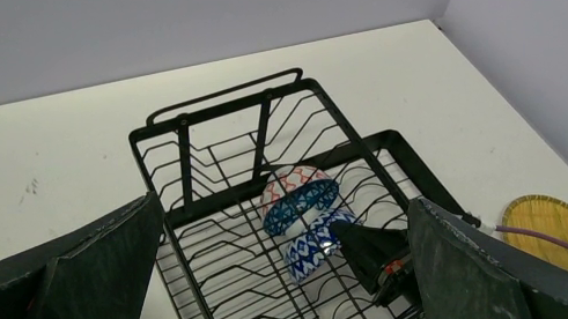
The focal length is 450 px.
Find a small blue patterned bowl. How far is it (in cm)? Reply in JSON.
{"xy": [307, 252], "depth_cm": 53.6}
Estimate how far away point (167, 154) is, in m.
0.707
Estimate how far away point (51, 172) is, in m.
0.656
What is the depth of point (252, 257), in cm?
61.2
